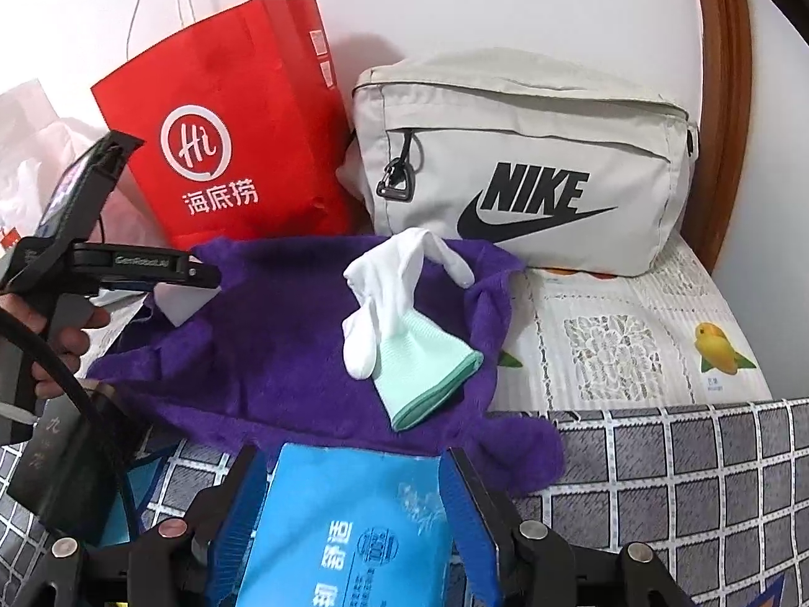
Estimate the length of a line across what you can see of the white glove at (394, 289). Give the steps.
True span: about 9.7 cm
Endpoints: (344, 334), (445, 244)
Apparent span = sqrt((445 - 344)^2 + (334 - 244)^2) = 135 px
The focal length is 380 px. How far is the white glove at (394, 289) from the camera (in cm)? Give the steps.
Distance = focal length * true span / apparent span = 380 * 9.7 / 135 = 27.3 cm
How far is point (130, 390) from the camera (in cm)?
27.2
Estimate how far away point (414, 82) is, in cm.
25.9
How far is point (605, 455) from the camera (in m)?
0.19
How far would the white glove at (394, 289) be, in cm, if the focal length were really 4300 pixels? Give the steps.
Distance = focal length * true span / apparent span = 4300 * 9.7 / 135 = 309.0 cm
